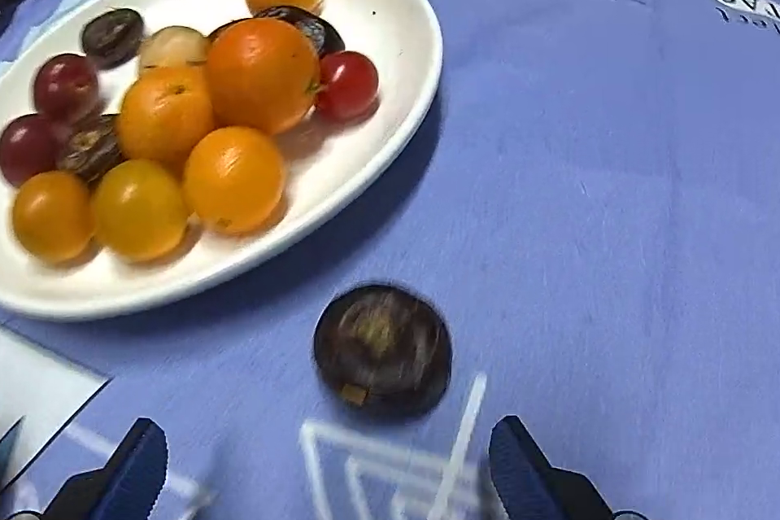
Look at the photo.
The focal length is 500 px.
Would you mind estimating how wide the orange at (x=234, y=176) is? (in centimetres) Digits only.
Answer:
3.5
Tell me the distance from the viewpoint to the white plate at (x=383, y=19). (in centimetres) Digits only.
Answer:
22.2
